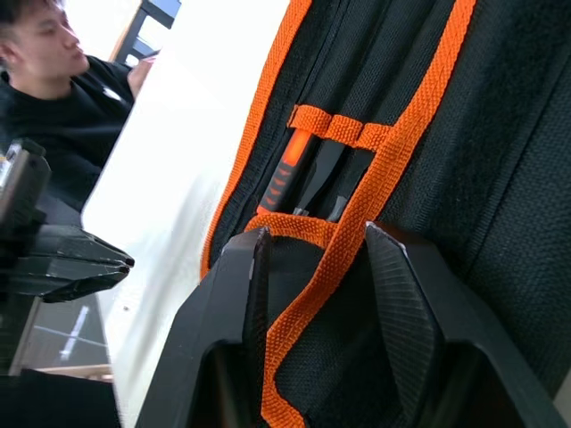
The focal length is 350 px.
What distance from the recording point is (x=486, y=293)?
0.251 feet

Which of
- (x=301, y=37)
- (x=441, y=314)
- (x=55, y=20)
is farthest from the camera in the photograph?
(x=55, y=20)

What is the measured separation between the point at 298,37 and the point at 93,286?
13.7 cm

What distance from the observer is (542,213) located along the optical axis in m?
0.073

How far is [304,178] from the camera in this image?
135mm

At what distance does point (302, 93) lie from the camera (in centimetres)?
14.2

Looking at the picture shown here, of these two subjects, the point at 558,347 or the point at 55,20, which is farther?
the point at 55,20

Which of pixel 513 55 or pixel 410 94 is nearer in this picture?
pixel 513 55

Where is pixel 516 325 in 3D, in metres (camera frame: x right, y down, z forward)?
(0.048, 0.023, 0.071)

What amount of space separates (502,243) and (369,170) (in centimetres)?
4.2

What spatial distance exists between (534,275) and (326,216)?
64 millimetres

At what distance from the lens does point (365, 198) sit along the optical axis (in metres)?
0.106

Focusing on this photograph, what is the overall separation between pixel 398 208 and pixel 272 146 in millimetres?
68

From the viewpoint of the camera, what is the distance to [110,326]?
0.958 feet

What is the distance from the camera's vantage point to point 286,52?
146 millimetres

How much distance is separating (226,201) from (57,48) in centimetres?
89.7

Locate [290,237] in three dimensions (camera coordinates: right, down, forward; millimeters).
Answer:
(2, 9, 131)

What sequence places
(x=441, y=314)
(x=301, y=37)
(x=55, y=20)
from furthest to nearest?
1. (x=55, y=20)
2. (x=301, y=37)
3. (x=441, y=314)

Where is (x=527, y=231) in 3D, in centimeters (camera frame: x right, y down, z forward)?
(5.2, 0.4, 7.4)

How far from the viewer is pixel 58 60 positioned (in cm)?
81.8

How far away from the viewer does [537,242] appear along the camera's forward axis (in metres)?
0.072

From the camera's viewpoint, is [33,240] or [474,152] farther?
[33,240]
